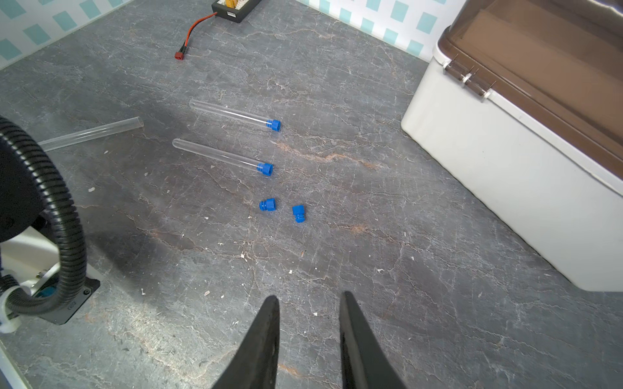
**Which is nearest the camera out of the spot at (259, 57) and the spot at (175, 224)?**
The spot at (175, 224)

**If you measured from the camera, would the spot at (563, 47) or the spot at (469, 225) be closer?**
The spot at (563, 47)

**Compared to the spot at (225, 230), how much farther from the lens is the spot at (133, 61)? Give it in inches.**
5.2 inches

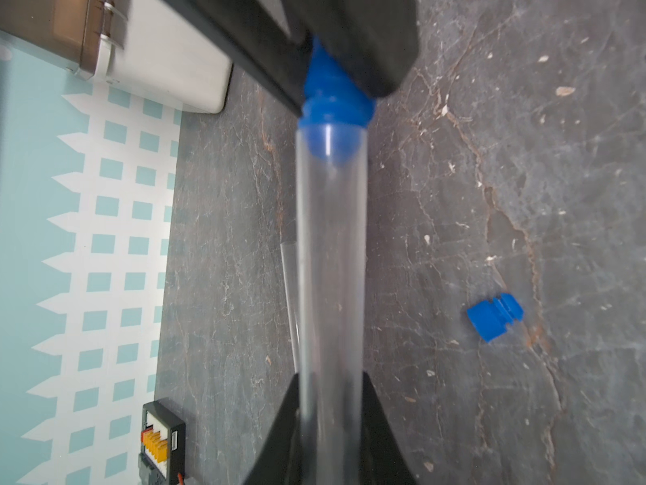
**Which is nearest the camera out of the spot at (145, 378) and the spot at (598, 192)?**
The spot at (598, 192)

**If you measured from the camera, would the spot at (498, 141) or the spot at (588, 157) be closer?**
The spot at (588, 157)

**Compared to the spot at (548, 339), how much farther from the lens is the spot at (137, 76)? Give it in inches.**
7.1 inches

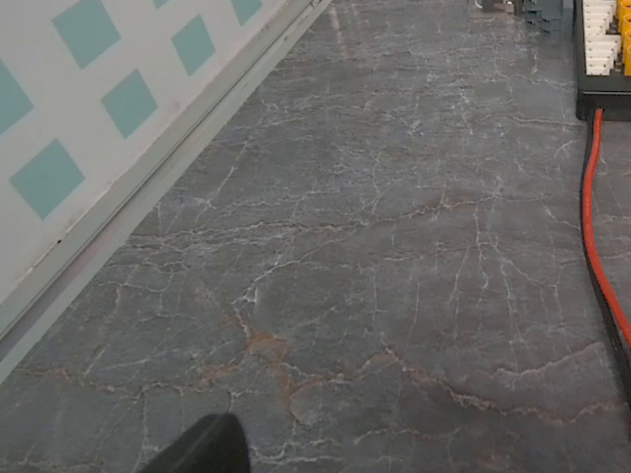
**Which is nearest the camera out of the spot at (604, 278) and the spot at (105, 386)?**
The spot at (604, 278)

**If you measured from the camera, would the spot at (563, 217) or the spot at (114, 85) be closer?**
The spot at (563, 217)

